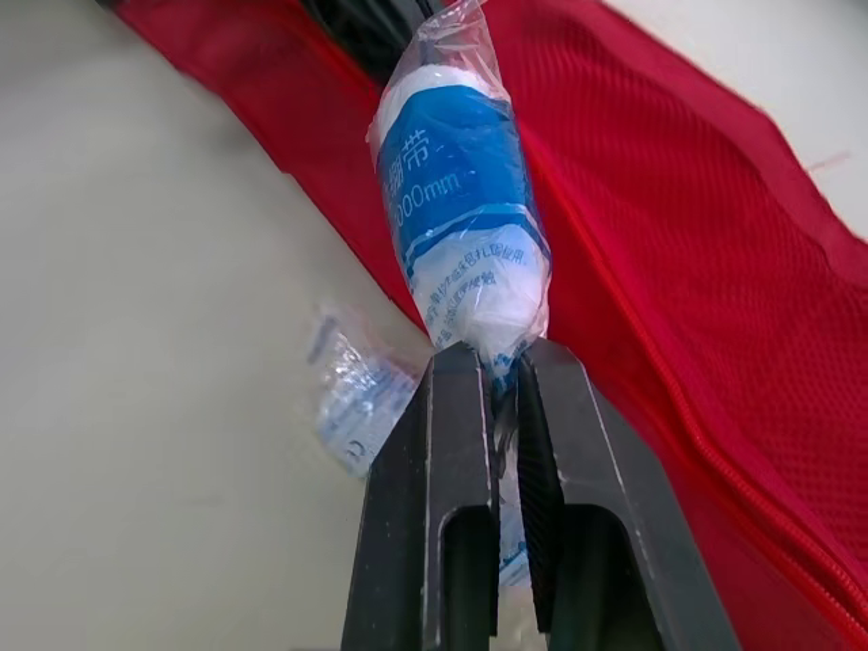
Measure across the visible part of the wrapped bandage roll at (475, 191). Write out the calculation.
True span ≈ 3.2 cm
Endpoints: (387, 215), (529, 177)
Span in pixels = √((529 - 387)² + (215 - 177)²) = 147 px
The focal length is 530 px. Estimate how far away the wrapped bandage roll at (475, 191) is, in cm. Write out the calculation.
Distance = focal length × true span / span in pixels = 530 × 3.2 / 147 = 11.5 cm
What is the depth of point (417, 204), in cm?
11.2
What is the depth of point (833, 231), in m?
0.213
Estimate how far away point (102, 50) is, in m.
0.195
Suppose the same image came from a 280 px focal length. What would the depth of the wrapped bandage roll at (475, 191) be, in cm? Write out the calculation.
Distance = focal length × true span / span in pixels = 280 × 3.2 / 147 = 6.1 cm
